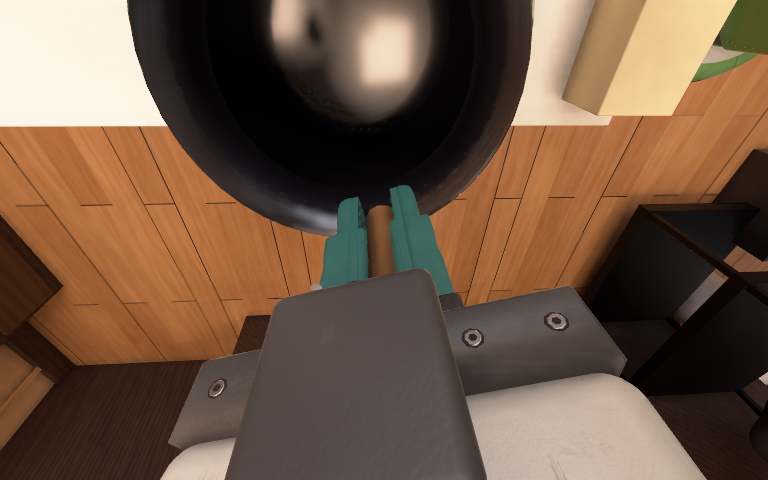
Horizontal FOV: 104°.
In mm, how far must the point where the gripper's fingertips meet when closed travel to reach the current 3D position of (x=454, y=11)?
285

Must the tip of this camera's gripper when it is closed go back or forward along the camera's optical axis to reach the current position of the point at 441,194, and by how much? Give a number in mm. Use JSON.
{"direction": "forward", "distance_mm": 21}

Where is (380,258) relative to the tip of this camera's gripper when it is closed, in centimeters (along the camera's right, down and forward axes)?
(0.0, 2.1, -3.3)

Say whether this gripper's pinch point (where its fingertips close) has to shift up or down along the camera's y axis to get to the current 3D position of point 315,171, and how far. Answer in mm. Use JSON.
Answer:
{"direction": "up", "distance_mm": 64}

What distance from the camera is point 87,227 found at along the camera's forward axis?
1375 millimetres

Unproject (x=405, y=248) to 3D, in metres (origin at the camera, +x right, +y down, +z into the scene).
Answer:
(0.008, 0.003, 0.111)

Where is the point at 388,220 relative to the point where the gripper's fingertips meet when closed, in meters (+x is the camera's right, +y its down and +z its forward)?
(0.004, 0.004, -0.013)

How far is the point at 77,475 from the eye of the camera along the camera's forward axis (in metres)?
1.540

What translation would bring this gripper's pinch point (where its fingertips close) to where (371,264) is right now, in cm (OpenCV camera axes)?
(-0.3, 2.3, -3.1)

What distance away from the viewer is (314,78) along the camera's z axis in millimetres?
370

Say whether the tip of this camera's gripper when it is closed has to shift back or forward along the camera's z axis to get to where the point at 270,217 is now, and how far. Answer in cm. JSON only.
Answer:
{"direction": "forward", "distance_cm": 2.0}

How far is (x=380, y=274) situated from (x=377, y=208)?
0.146 ft

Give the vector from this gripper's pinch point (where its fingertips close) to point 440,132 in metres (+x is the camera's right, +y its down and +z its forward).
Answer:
(0.065, -0.107, 0.182)

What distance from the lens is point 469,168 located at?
6.68 inches

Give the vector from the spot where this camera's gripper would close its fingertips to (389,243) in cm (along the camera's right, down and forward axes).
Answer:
(0.4, 1.5, -2.6)

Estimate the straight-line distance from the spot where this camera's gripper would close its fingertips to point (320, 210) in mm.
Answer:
48

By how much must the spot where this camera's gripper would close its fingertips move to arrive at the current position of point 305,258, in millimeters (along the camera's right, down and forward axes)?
(-402, 108, 1406)

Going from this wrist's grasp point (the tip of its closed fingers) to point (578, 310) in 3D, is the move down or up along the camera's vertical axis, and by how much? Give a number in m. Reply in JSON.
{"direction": "down", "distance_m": 0.028}
